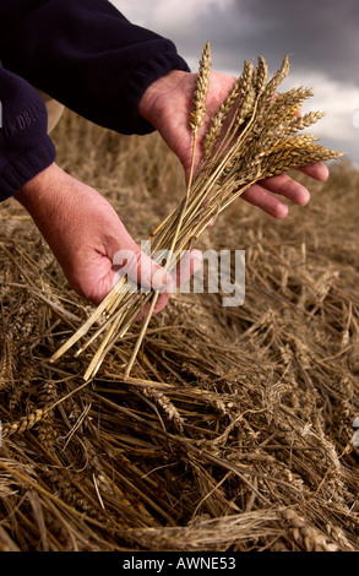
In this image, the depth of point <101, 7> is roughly 78.3 cm.
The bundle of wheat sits 65.5 cm from the camera.
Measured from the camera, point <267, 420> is 60.8 cm away.
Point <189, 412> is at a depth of 61.2 cm.
